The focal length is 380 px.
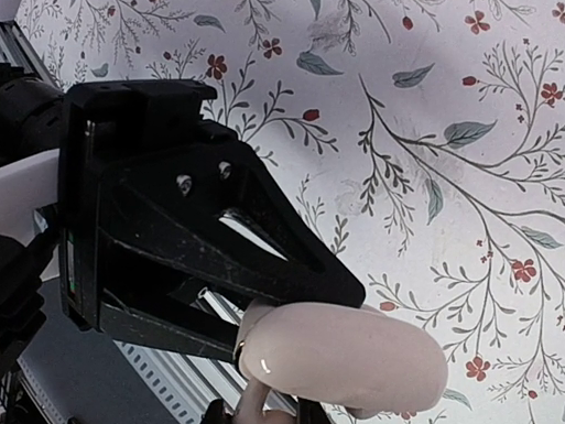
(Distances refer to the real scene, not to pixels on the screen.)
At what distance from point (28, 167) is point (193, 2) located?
216 mm

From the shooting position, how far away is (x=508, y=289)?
0.651 ft

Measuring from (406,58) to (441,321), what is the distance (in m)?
0.163

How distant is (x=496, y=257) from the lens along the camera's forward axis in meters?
0.199

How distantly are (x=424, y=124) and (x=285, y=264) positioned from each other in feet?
0.477

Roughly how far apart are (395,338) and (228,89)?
0.220 metres

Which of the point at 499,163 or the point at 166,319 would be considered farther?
the point at 499,163

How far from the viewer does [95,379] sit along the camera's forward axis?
0.418m

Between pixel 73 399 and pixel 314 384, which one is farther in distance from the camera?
pixel 73 399

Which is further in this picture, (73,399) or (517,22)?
(73,399)

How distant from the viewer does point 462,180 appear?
20.2 centimetres

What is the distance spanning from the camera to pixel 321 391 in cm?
7.6

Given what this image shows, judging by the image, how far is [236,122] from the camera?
0.259 m

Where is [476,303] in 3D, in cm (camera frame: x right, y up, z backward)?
(12.1, -5.6, -20.9)

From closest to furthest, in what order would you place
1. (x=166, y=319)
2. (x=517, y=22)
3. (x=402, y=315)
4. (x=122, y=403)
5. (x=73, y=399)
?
(x=166, y=319) → (x=517, y=22) → (x=402, y=315) → (x=122, y=403) → (x=73, y=399)

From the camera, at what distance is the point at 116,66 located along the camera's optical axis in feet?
0.986

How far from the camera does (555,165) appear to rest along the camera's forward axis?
0.175 m

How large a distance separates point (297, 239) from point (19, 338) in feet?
0.299

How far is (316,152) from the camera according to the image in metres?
0.238

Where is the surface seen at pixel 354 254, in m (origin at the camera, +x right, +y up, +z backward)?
(0.046, -0.027, -0.239)

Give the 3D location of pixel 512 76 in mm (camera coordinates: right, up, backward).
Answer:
(131, 77, -177)

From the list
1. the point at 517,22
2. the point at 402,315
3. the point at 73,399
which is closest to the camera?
the point at 517,22

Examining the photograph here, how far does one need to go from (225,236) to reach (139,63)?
0.829ft
